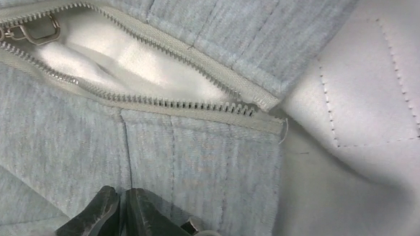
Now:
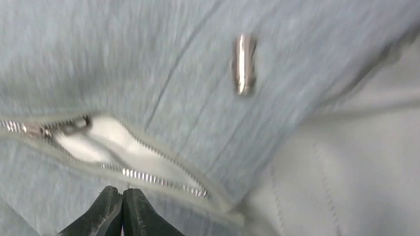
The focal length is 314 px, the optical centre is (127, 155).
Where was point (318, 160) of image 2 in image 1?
[386, 35]
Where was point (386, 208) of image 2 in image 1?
out of view
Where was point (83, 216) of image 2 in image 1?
on the gripper
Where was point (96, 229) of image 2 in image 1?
on the gripper
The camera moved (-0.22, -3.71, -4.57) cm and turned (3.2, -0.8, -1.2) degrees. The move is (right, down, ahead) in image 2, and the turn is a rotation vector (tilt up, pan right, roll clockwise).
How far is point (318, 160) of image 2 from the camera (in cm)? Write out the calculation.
Same point in image 1: (386, 35)
Lens distortion: small
With the camera's turn undone = (386, 35) rotated by (-3.2, 0.8, 1.2) degrees = (391, 59)
Disparity in y = 59 - 160 = -101 px
Pixels from centre = 59 - 155 = -96 px
Depth = (focal length * move down - pixels from centre * move ahead) / disparity = (314 * (-3.71) - (-96) * (-4.57)) / (-101) = (-1164.94 - 438.72) / (-101) = -1603.66 / (-101) = 15.9 cm
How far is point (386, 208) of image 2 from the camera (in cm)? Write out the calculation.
Same point in image 1: out of view, so can't triangulate
Depth ≈ 15.6 cm
